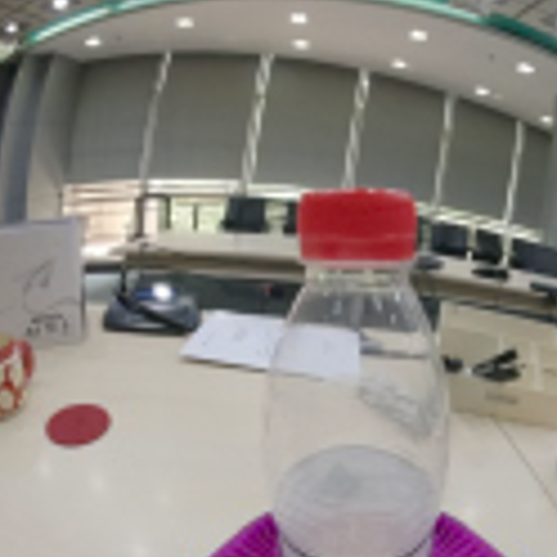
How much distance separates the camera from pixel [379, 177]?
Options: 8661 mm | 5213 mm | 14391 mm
5213 mm
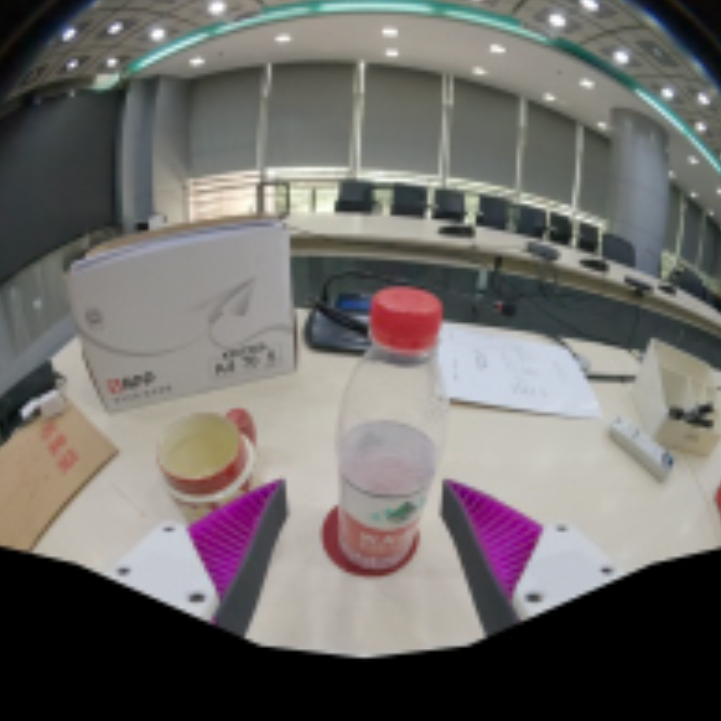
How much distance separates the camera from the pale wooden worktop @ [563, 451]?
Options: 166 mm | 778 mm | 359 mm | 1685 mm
359 mm
